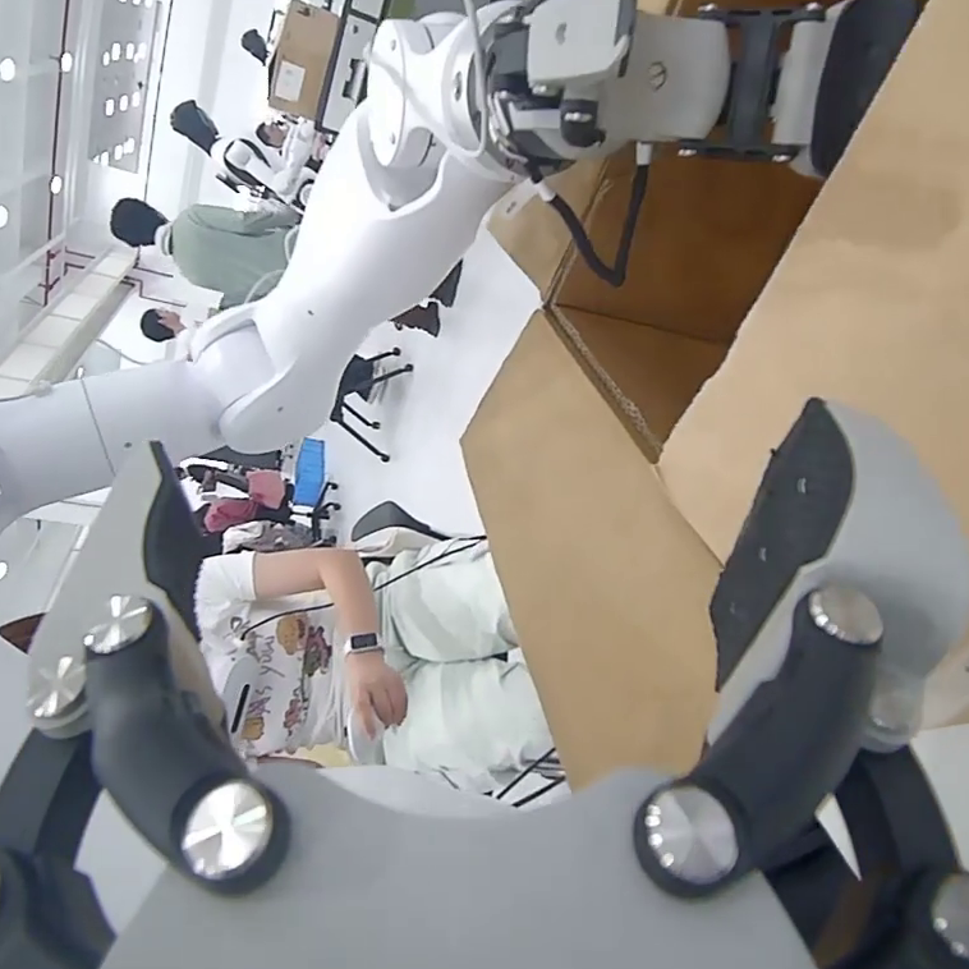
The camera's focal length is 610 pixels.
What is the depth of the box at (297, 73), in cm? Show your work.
True span ≈ 34.0 cm
Opposite edges: (286, 114), (316, 7)
Span in the image = √((316 - 286)² + (114 - 7)²) = 111 px
Distance from the camera = focal length · true span / span in the image = 610 · 34.0 / 111 = 186.8 cm
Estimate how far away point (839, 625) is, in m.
0.069
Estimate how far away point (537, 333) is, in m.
0.415
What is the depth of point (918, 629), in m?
0.073
